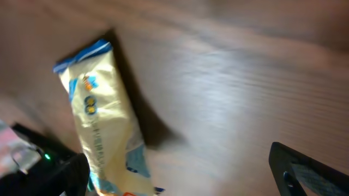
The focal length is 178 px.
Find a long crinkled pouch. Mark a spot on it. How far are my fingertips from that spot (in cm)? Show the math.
Where the fingertips would meet: at (172, 162), depth ≈ 9.5 cm
Long crinkled pouch: at (103, 125), depth ≈ 18.7 cm
Forward = object depth − fingertip depth = 18.7 − 9.5 = 9.2 cm
Right of the fingertips ≈ -7.3 cm
Down from the fingertips ≈ -0.5 cm
Straight-line distance = √(forward² + right² + down²) = √(9.2² + (-7.3)² + (-0.5)²) = 11.8 cm
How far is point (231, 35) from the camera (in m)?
0.128
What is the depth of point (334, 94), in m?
0.122
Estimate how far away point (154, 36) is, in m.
0.156
